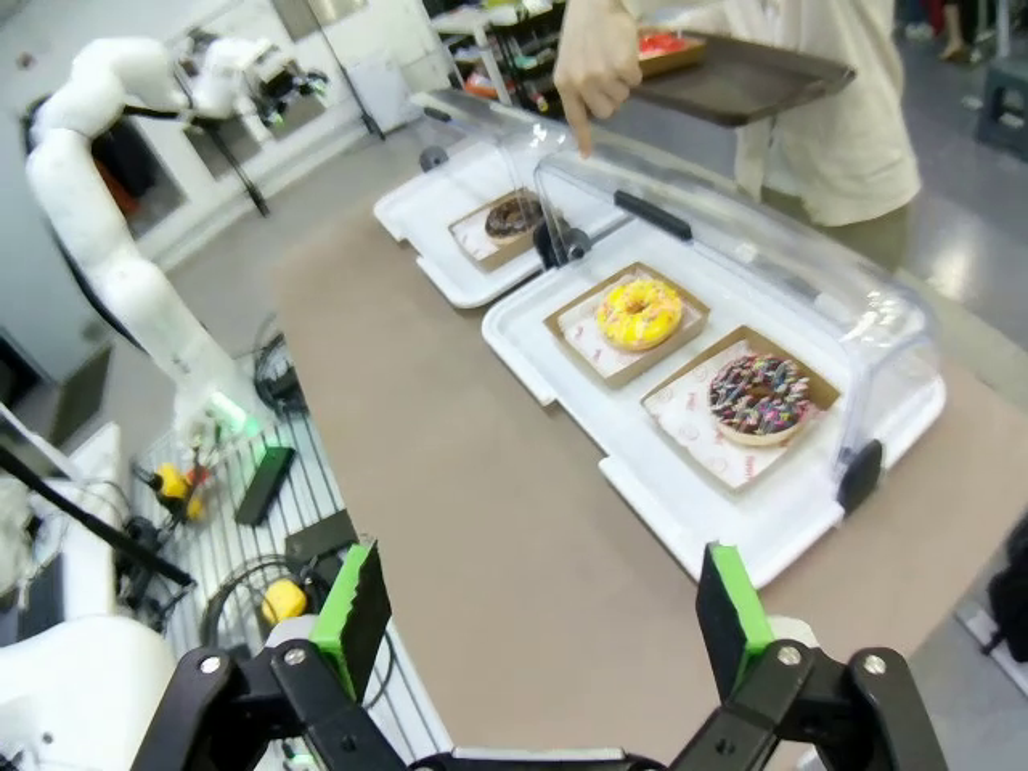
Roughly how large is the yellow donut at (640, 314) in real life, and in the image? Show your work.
Real size: about 9.1 cm
Opposite edges: (606, 336), (674, 291)
Size in pixels = sqrt((674 - 606)^2 + (336 - 291)^2) = 82 px
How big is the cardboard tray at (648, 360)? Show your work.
Real size: about 14.4 cm
Opposite edges: (575, 359), (680, 286)
Size in pixels = sqrt((680 - 575)^2 + (359 - 286)^2) = 128 px
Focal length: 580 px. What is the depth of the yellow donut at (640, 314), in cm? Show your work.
Distance from the camera = focal length * real size / size in pixels = 580 * 9.1 / 82 = 64.4 cm
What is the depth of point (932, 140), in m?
2.02
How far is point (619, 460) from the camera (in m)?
0.51
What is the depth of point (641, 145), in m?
2.56
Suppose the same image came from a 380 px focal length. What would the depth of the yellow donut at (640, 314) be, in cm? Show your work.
Distance from the camera = focal length * real size / size in pixels = 380 * 9.1 / 82 = 42.2 cm
